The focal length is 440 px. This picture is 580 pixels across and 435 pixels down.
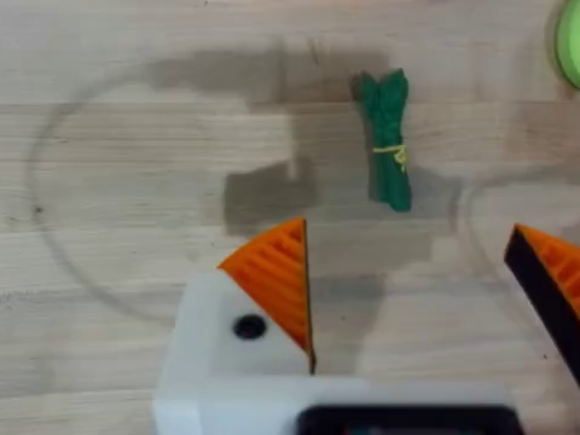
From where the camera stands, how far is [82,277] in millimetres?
346

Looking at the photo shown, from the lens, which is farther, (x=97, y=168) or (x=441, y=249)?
(x=441, y=249)

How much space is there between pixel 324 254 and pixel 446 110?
147mm

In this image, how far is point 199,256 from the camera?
348mm

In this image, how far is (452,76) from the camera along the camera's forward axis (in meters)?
0.332

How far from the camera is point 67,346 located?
35.8cm

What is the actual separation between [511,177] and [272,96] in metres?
0.203

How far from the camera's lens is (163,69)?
0.317 meters

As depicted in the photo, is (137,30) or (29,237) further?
(29,237)

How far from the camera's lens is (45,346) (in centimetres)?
35.7

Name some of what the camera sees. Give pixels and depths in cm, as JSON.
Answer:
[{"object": "vegetable", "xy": [384, 121], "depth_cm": 31.5}]

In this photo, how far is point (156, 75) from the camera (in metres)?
0.317

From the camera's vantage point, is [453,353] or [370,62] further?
[453,353]

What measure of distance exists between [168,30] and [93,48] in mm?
53

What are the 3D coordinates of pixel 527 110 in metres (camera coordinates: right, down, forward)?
(0.188, -0.084, 0.341)

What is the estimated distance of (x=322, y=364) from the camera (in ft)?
1.239

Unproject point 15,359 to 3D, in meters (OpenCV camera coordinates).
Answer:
(-0.218, 0.113, 0.358)

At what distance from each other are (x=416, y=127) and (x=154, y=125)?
197mm
